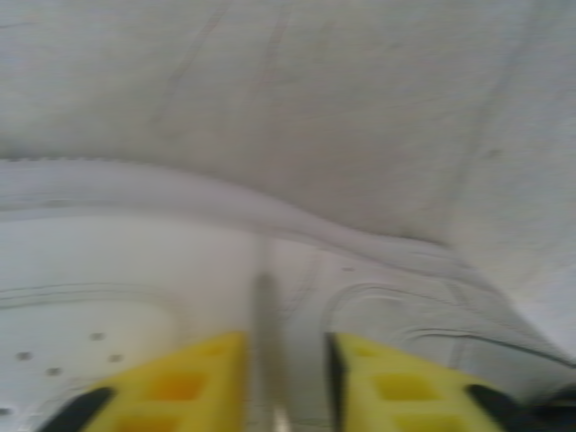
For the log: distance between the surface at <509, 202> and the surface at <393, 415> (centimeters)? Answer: 19
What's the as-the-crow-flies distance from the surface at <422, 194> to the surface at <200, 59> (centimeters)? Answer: 12
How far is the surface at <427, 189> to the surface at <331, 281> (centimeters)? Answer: 9
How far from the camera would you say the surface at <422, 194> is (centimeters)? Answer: 17
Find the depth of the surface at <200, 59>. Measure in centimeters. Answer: 11
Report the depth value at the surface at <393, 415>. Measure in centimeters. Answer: 6
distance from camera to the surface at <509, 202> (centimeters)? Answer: 20
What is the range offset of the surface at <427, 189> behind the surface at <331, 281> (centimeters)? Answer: 6
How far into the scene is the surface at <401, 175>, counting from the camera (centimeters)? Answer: 16
